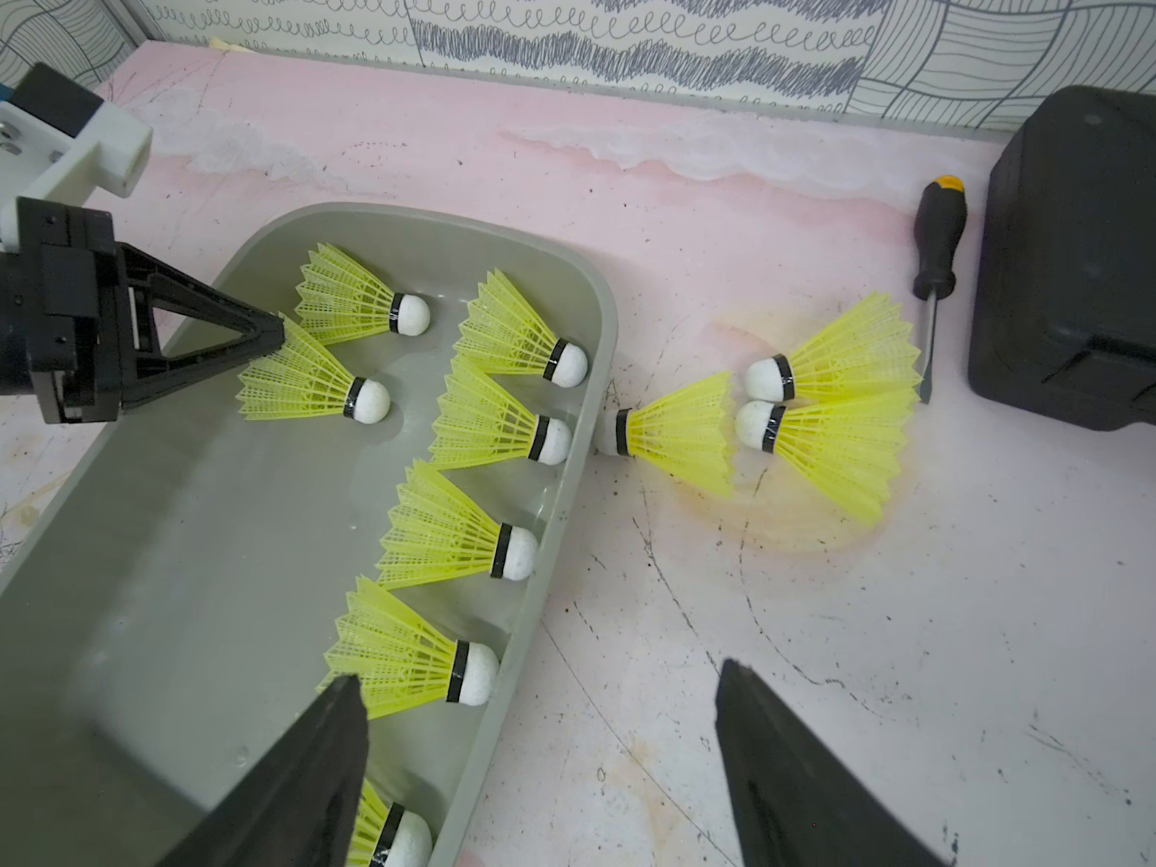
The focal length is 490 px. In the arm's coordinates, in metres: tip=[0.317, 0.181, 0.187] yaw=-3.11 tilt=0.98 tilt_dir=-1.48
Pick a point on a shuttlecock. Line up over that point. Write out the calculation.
Shuttlecock: pixel (507, 342)
Where the gripper would land: (572, 712)
Gap right in the picture ≈ -0.030 m
Gap up in the picture ≈ 0.177 m
Picture right, in the arm's axes = (cos(yaw), sin(yaw)) = (cos(-3.11), sin(-3.11)) = (-1.000, -0.032)
Picture up, in the arm's axes = (-sin(yaw), cos(yaw)) = (0.032, -1.000)
Move = gap right · picture right + gap up · picture up = -0.030 · (-1.000, -0.032) + 0.177 · (0.032, -1.000) = (0.036, -0.176) m
Target = tip + move = (0.317, 0.181) + (0.036, -0.176) = (0.353, 0.005) m
Distance to move = √(0.036² + (-0.176)²) = 0.180 m
Lined up before the move (within 0.02 m)? 0.180 ≥ 0.02, so no
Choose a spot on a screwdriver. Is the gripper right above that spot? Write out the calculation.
Screwdriver: pixel (940, 220)
Where the gripper would land: (572, 712)
Gap right in the picture ≈ 0.245 m
Gap up in the picture ≈ 0.256 m
Picture right, in the arm's axes = (cos(yaw), sin(yaw)) = (cos(-3.11), sin(-3.11)) = (-1.000, -0.032)
Picture up, in the arm's axes = (-sin(yaw), cos(yaw)) = (0.032, -1.000)
Move = gap right · picture right + gap up · picture up = 0.245 · (-1.000, -0.032) + 0.256 · (0.032, -1.000) = (-0.237, -0.264) m
Target = tip + move = (0.317, 0.181) + (-0.237, -0.264) = (0.080, -0.083) m
Distance to move = √((-0.237)² + (-0.264)²) = 0.355 m
Lined up (within 0.02 m)? 0.355 ≥ 0.02, so no
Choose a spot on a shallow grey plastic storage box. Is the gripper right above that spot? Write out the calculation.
Shallow grey plastic storage box: pixel (132, 668)
Where the gripper would land: (572, 712)
Gap right in the picture ≈ -0.246 m
Gap up in the picture ≈ 0.019 m
Picture right, in the arm's axes = (cos(yaw), sin(yaw)) = (cos(-3.11), sin(-3.11)) = (-1.000, -0.032)
Picture up, in the arm's axes = (-sin(yaw), cos(yaw)) = (0.032, -1.000)
Move = gap right · picture right + gap up · picture up = -0.246 · (-1.000, -0.032) + 0.019 · (0.032, -1.000) = (0.247, -0.011) m
Target = tip + move = (0.317, 0.181) + (0.247, -0.011) = (0.564, 0.170) m
Distance to move = √(0.247² + (-0.011)²) = 0.247 m
Lined up (within 0.02 m)? 0.247 ≥ 0.02, so no
